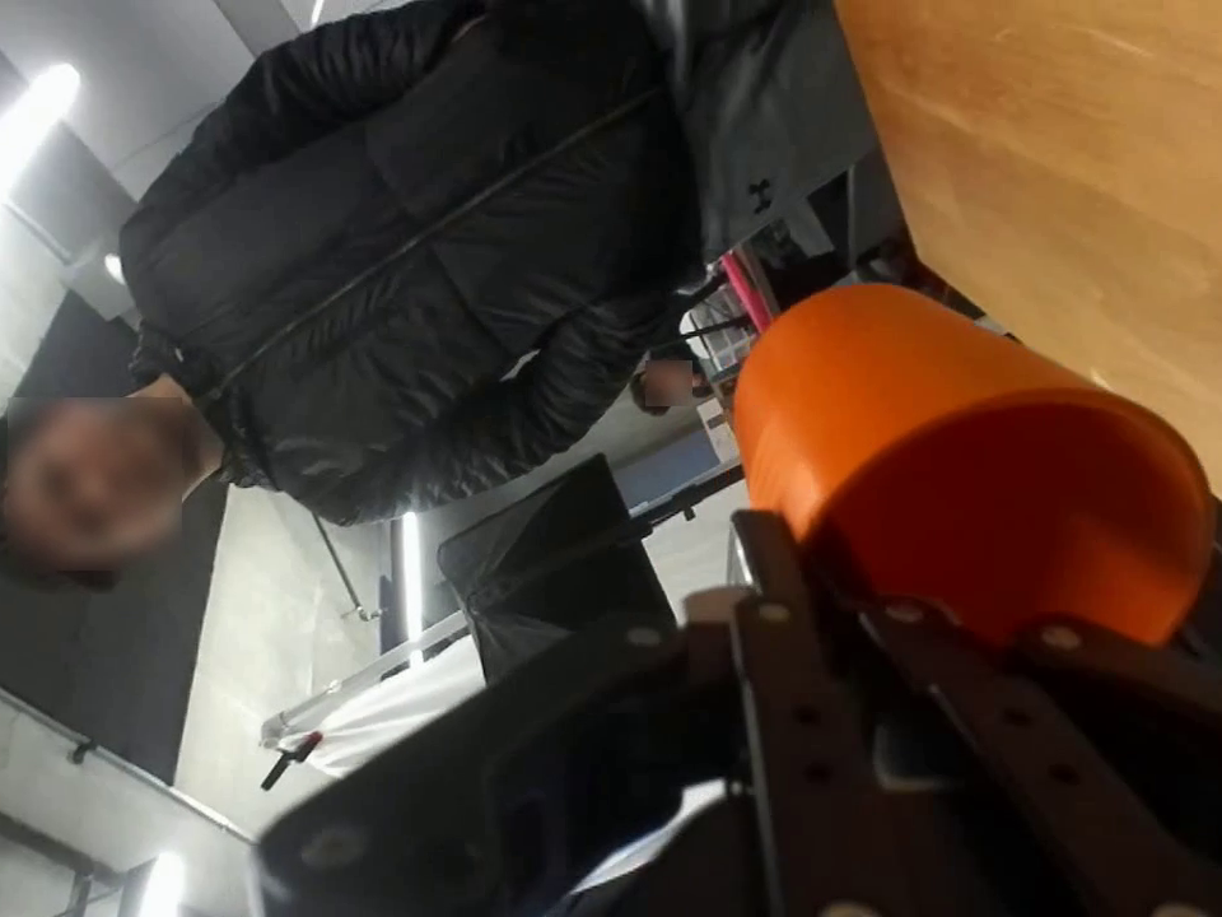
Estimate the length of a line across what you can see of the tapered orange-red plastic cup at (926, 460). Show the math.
True span ≈ 9.6 cm
Edges: (743, 369), (1195, 595)
Apparent span = √((1195 − 743)² + (595 − 369)²) = 505 px
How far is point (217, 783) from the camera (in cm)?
344.8
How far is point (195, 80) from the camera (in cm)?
458.2
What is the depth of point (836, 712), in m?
0.098
